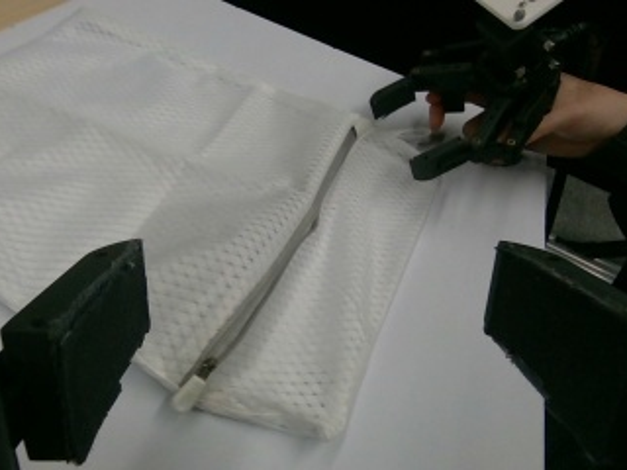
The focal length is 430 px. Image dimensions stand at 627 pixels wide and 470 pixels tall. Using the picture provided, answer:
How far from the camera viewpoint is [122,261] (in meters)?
0.083

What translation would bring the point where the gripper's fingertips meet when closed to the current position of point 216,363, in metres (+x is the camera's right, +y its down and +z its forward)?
(-0.050, 0.058, 0.099)

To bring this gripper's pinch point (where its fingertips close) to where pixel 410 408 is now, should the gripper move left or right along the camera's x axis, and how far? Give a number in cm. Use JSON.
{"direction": "right", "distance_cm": 5.5}

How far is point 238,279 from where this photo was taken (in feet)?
0.745

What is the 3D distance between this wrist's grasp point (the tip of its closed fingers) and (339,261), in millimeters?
179

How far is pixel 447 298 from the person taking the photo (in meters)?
0.305

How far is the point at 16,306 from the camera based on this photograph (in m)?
0.217

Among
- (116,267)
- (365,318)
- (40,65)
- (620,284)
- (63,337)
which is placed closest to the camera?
(63,337)

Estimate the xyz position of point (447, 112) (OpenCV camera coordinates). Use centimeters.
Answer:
(12.3, -11.3, 40.2)

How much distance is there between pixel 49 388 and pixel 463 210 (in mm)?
350

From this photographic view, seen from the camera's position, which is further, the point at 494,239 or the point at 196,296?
the point at 494,239

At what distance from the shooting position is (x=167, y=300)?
209 mm

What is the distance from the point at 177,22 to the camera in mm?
434

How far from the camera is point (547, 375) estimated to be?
85mm

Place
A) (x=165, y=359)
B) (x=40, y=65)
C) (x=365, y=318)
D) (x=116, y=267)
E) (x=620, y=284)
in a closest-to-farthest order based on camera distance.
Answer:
(x=116, y=267), (x=165, y=359), (x=365, y=318), (x=40, y=65), (x=620, y=284)

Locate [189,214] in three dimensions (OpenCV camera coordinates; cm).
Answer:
(-8.5, -1.4, 28.5)

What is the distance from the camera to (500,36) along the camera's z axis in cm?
32.3

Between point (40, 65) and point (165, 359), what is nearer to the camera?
point (165, 359)

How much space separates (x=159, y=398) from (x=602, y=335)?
201 millimetres

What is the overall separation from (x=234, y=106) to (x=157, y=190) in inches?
4.85

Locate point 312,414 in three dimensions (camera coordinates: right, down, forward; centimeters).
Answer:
(-0.1, 9.4, 22.3)

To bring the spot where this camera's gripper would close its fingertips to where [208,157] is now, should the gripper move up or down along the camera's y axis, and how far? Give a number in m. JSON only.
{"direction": "up", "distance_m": 0.068}

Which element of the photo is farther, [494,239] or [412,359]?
[494,239]

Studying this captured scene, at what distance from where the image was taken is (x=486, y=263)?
33.6 centimetres

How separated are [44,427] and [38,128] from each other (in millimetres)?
304

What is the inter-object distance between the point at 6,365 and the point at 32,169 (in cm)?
26.5
